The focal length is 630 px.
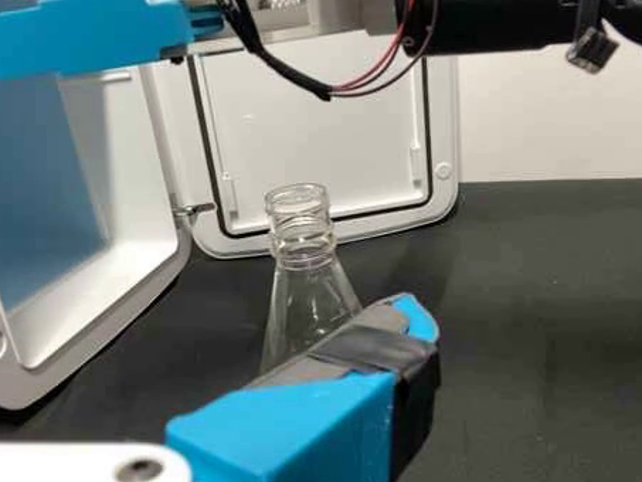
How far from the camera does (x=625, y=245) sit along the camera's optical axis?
1.722 feet

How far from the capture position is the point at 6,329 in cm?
38.7

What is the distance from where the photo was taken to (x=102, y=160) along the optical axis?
568 millimetres

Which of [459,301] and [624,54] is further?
[624,54]

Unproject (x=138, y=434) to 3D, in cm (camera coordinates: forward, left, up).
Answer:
(37.4, 10.8, -11.4)

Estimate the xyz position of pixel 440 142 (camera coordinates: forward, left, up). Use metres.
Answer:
(0.598, -0.112, 0.092)

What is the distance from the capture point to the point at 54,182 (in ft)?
1.824

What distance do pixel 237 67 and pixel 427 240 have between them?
0.756ft

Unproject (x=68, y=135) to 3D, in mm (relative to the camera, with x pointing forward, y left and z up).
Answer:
(561, 222, 93)

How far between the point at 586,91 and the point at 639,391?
14.63 inches

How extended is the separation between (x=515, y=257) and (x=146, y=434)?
1.065 feet

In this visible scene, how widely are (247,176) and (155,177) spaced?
8.2cm

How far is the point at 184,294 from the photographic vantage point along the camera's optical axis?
1.794 feet

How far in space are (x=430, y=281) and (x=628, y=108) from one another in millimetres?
292

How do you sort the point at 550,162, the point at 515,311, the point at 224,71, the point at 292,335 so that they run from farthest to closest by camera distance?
1. the point at 550,162
2. the point at 224,71
3. the point at 515,311
4. the point at 292,335

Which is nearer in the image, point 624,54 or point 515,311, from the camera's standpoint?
point 515,311

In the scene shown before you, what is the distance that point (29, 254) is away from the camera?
54.4cm

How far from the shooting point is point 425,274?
0.523 m

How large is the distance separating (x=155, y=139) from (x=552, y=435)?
0.393 m

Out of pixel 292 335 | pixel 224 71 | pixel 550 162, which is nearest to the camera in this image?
pixel 292 335

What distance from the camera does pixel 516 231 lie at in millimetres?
580

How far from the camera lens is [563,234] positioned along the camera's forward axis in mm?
561

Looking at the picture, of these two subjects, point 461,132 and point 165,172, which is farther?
point 461,132
